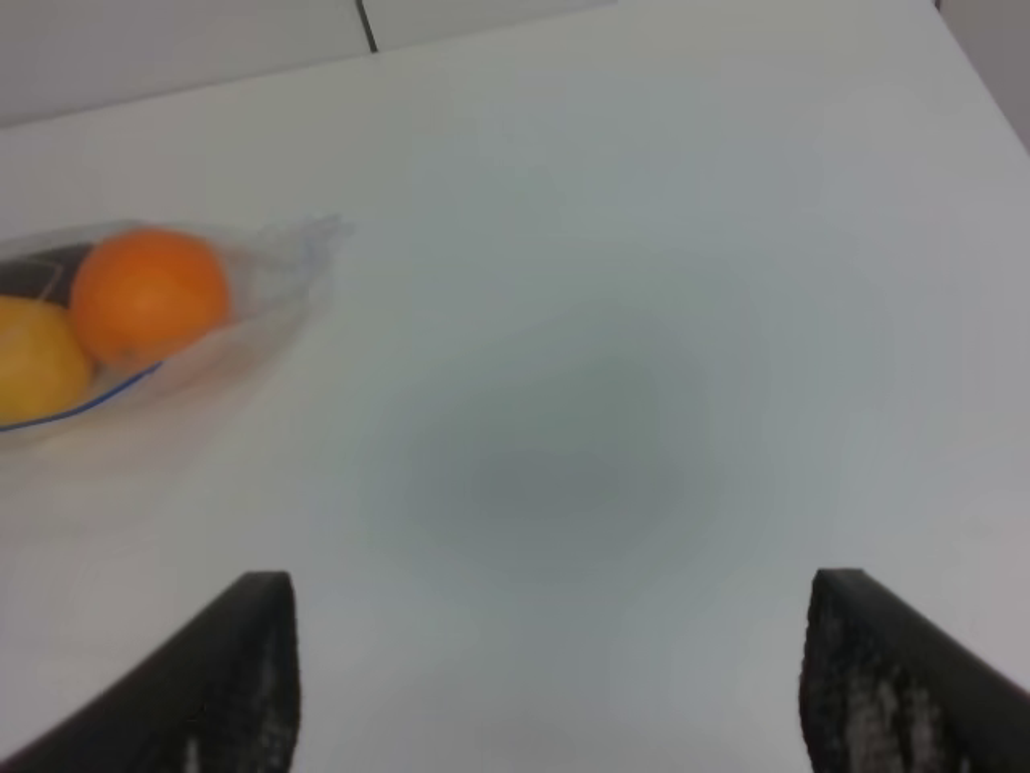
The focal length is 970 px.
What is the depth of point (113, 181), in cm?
65.1
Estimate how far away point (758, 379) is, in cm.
44.7
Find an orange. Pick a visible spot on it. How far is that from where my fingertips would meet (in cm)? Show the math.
Where the fingertips would meet: pixel (549, 641), depth ≈ 12.0 cm
Orange: pixel (152, 289), depth ≈ 47.8 cm
Forward = object depth - fingertip depth = 47.8 - 12.0 = 35.8 cm
Right of the fingertips ≈ -18.1 cm
Down from the fingertips ≈ -8.1 cm
Distance = √(forward² + right² + down²) = √(35.8² + (-18.1)² + (-8.1)²) = 40.9 cm
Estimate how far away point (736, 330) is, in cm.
46.8
